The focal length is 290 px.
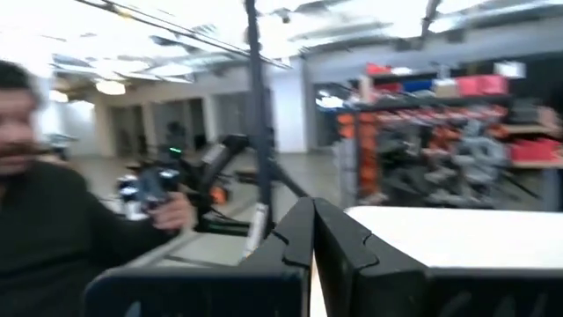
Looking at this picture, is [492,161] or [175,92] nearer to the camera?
[492,161]

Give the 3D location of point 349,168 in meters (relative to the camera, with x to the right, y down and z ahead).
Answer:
(0.637, 0.080, 2.708)

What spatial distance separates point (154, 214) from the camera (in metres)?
0.731

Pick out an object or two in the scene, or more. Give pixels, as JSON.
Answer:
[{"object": "person", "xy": [53, 219]}]

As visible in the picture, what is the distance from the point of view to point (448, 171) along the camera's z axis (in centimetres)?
50.9

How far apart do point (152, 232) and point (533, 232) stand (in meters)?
0.781

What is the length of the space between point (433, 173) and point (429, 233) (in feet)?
0.577

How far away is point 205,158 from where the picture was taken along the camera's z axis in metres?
0.922

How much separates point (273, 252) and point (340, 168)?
2741 millimetres

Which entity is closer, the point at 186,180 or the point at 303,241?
the point at 303,241

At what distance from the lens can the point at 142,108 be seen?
17.479 ft

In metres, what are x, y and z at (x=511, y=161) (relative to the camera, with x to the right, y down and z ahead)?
(1.581, 0.009, 1.946)

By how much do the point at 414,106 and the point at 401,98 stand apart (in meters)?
0.116

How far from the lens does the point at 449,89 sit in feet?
6.632

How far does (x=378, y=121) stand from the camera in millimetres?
2403

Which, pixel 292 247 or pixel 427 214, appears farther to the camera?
pixel 427 214

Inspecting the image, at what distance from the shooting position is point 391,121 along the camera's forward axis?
2286 mm

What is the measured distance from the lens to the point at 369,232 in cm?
7.4
